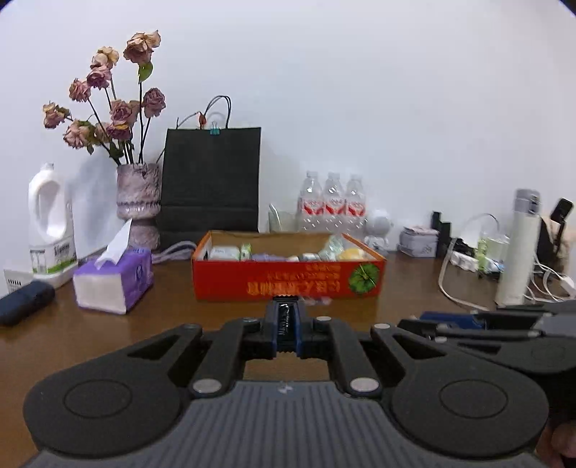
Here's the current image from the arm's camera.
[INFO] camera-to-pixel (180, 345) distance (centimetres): 7.7
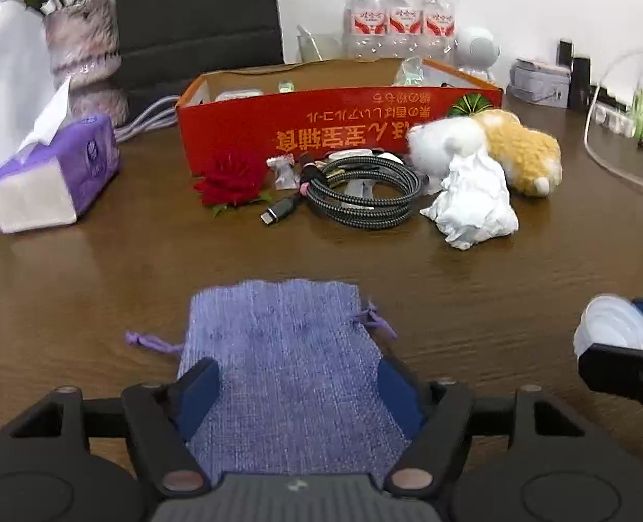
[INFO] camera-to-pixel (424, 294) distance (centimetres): 21.1
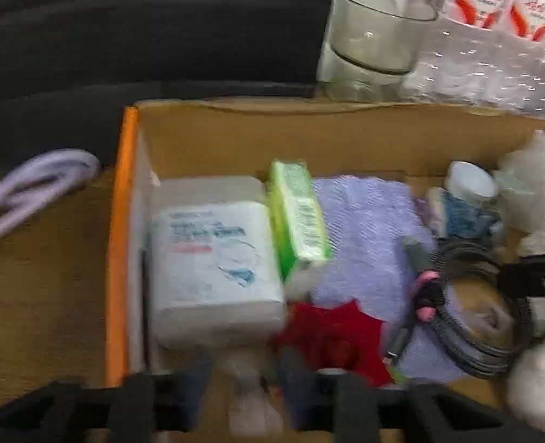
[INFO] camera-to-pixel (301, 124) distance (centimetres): 24.0
